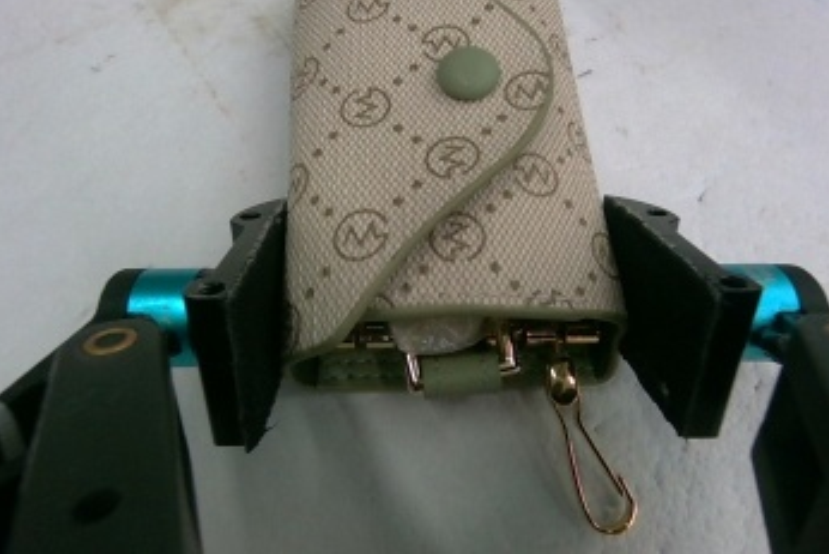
Check whether the green snap button measures more than 0.9 inches from side to side.
=> nope
Tell me the distance from the viewpoint to the gold clip. [inches]
=> 3.3 inches
